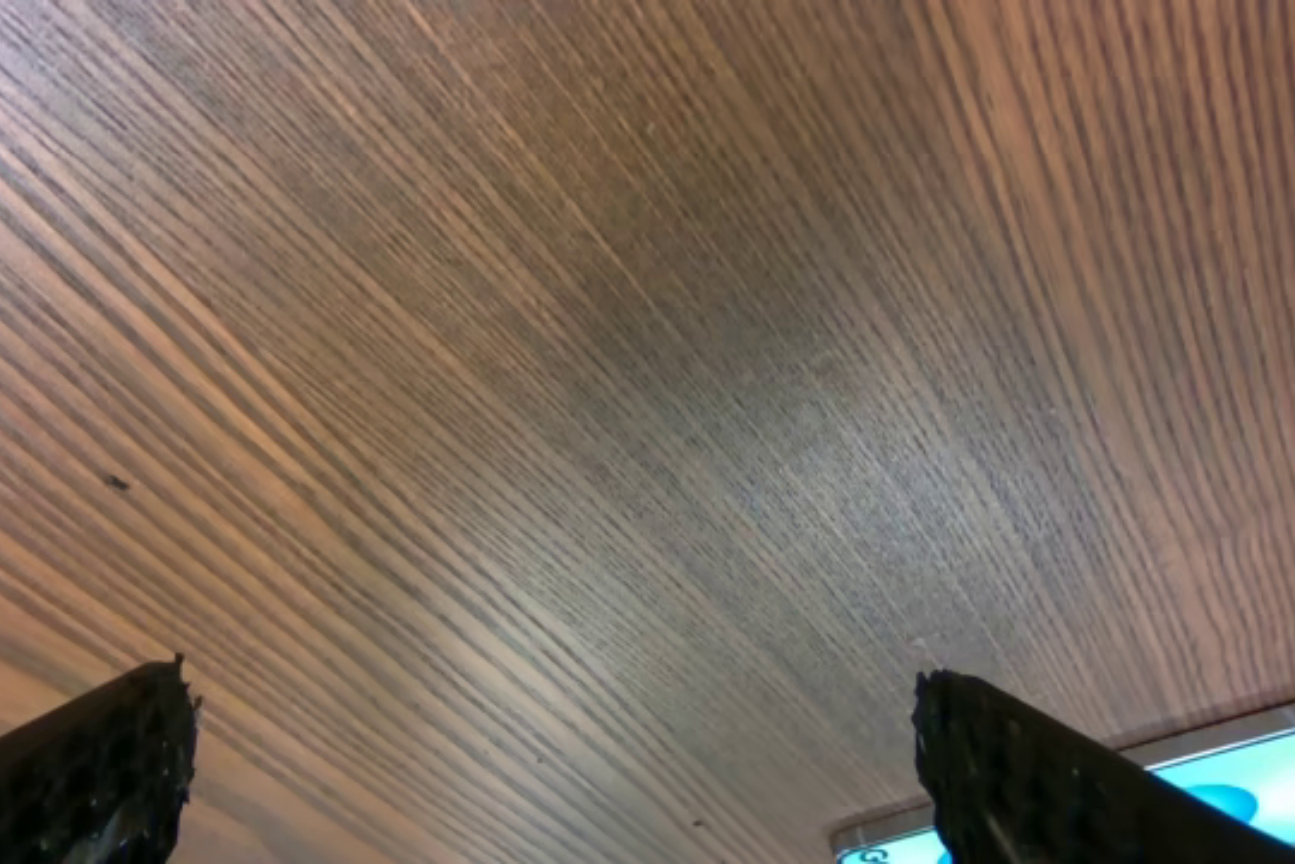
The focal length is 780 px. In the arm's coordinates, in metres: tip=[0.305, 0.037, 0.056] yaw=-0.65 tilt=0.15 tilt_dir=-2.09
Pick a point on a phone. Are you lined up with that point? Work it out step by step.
Phone: at (1253, 764)
Spot straight below the gripper: (559, 403)
Gap right in the picture ≈ 0.200 m
Gap up in the picture ≈ -0.121 m
Picture right, in the arm's axes = (cos(yaw), sin(yaw)) = (cos(-0.65), sin(-0.65)) = (0.796, -0.605)
Picture up, in the arm's axes = (-sin(yaw), cos(yaw)) = (0.605, 0.796)
Move = gap right × picture right + gap up × picture up = 0.200 × (0.796, -0.605) + (-0.121) × (0.605, 0.796) = (0.086, -0.217) m
New position = tip + move = (0.305, 0.037) + (0.086, -0.217) = (0.391, -0.180) m
Distance to move = √(0.086² + (-0.217)²) = 0.233 m
Lined up (within 0.02 m)? 0.233 ≥ 0.02, so no
